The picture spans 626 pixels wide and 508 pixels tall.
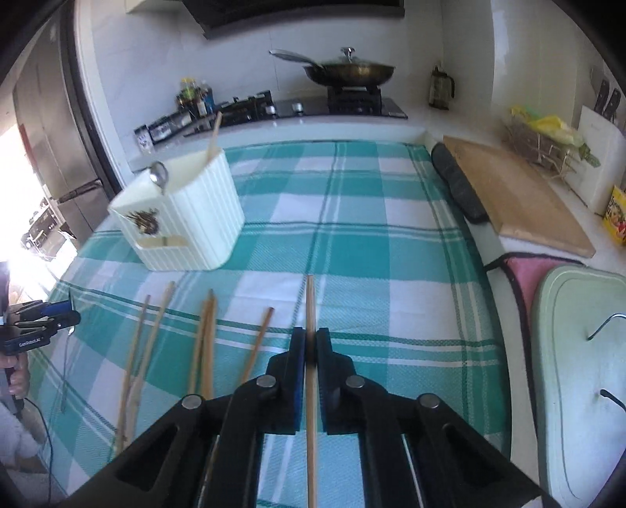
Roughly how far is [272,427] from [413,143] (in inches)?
25.63

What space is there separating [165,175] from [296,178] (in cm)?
24.7

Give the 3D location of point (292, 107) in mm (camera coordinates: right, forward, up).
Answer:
(-59, 689, 561)

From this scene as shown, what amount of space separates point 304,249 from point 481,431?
29.4 centimetres

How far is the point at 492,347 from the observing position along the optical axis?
0.605 feet

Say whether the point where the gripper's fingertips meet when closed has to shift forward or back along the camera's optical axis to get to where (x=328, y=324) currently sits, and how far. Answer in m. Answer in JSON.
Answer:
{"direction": "forward", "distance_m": 0.110}

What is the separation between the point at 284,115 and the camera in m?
0.620

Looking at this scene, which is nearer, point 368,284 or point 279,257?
point 368,284

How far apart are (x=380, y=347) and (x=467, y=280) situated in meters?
0.138

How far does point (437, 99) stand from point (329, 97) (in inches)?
19.23

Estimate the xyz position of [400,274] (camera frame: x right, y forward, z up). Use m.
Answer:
(0.107, 0.268, -0.005)

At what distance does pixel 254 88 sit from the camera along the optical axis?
915 millimetres

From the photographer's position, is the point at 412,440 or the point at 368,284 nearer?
the point at 412,440

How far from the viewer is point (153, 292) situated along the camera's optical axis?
29.2 cm

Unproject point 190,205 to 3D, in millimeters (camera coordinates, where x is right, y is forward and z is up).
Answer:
(-130, 233, 70)

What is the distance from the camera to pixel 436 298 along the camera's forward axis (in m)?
0.238

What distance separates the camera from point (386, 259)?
11.22 inches

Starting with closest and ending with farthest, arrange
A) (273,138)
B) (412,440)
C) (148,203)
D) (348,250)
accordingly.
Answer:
(412,440)
(148,203)
(348,250)
(273,138)

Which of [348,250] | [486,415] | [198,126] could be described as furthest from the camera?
[198,126]

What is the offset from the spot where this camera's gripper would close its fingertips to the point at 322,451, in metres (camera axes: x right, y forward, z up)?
(0.010, 0.027, -0.113)

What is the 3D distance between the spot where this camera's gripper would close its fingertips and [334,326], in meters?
0.112

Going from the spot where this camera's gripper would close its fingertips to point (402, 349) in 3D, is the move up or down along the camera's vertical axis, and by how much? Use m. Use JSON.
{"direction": "down", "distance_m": 0.039}

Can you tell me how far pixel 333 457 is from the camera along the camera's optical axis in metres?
0.152

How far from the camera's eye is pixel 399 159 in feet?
1.554

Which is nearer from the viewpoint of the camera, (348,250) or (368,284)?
(368,284)

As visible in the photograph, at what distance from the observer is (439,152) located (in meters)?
0.382

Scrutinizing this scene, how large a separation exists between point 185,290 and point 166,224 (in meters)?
0.093
